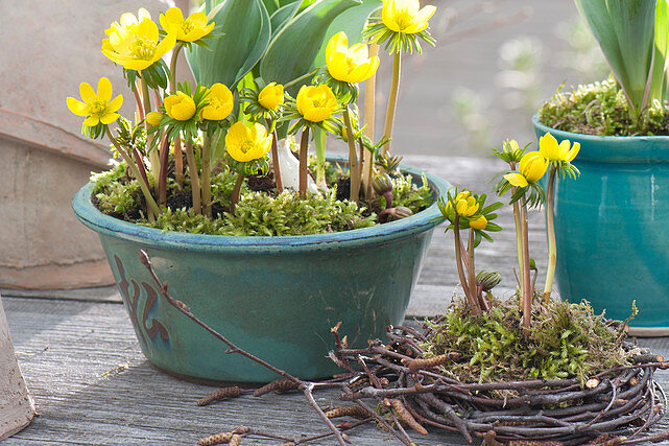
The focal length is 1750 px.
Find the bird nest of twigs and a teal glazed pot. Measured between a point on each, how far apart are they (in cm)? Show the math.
Bird nest of twigs: pixel (506, 399), depth ≈ 85.6 cm
Teal glazed pot: pixel (262, 292), depth ≈ 91.2 cm
Gap across the image ≈ 13.8 cm
Depth gap = 91.2 - 85.6 = 5.6 cm
Total distance = √(gap across the image² + depth gap²) = √(13.8² + 5.6²) = 14.9 cm
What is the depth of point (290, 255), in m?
0.900
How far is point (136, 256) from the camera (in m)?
0.922
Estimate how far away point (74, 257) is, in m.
1.092
